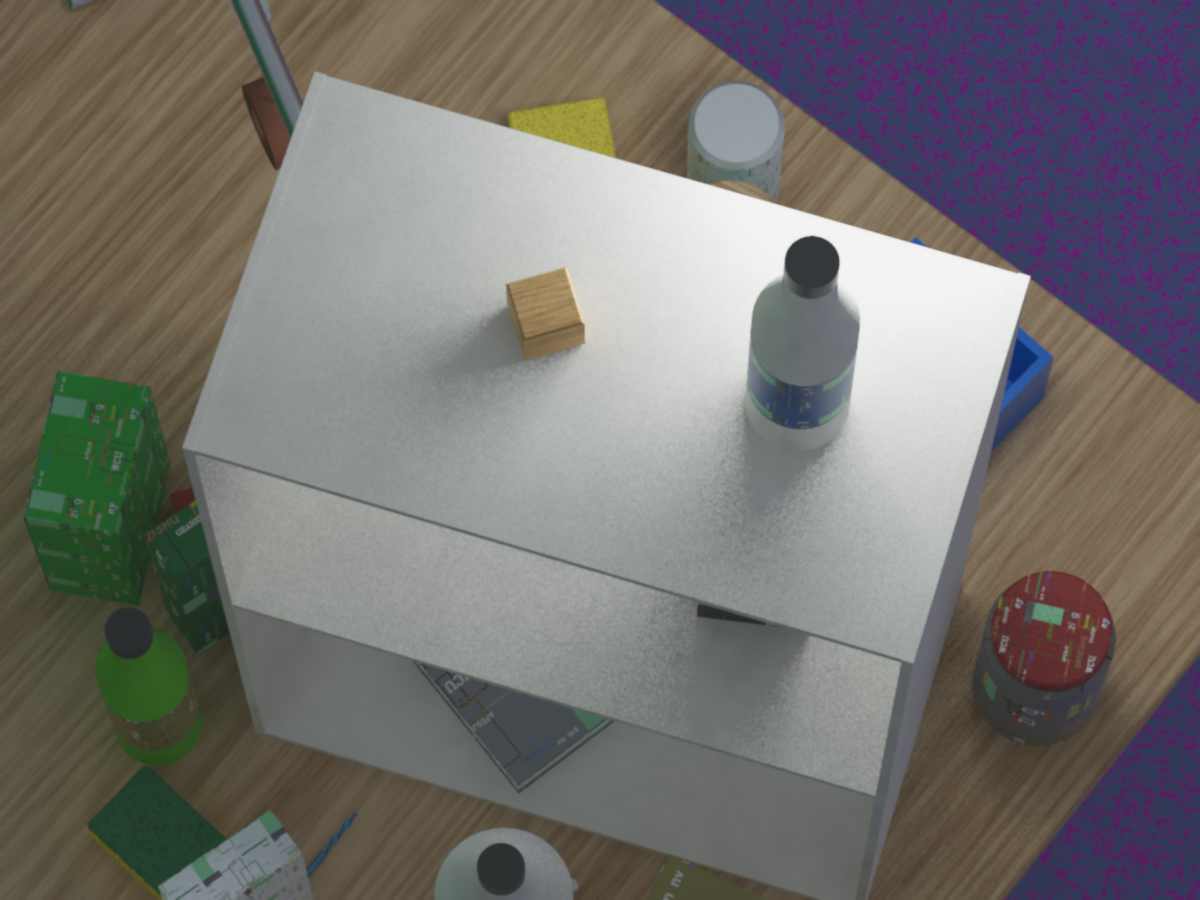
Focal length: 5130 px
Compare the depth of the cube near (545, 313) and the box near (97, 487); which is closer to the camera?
the cube
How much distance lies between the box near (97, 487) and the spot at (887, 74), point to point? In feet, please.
4.2 ft
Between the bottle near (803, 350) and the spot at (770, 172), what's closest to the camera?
the bottle near (803, 350)
